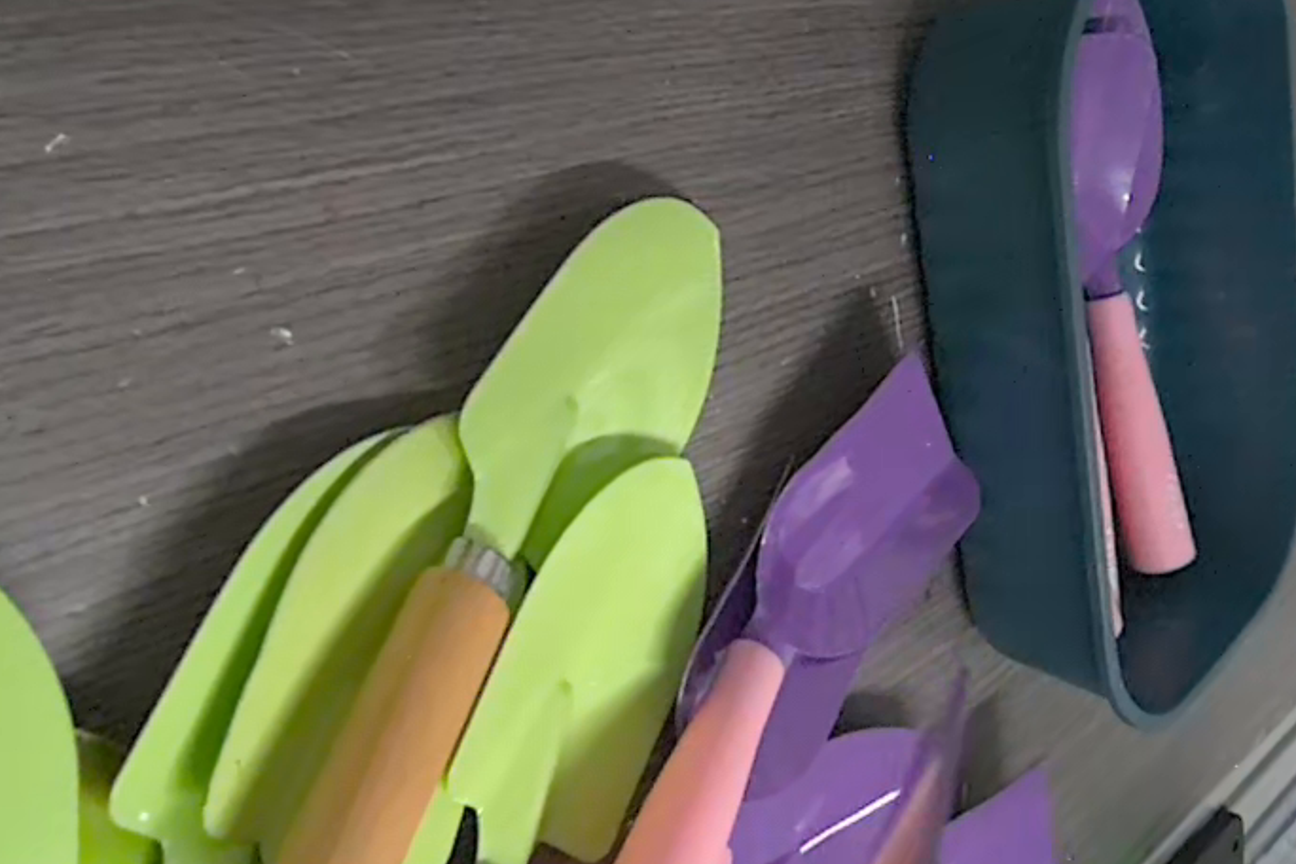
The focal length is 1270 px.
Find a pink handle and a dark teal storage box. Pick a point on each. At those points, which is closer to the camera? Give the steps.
Pink handle: at (1139, 398), depth ≈ 47.0 cm
Dark teal storage box: at (988, 97), depth ≈ 36.0 cm
Compare the depths: 36.0 < 47.0
Answer: dark teal storage box
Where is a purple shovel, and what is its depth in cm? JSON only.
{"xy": [1113, 67], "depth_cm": 43.6}
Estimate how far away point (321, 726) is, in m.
0.257
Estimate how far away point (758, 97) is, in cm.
34.8
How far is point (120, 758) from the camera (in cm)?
22.9
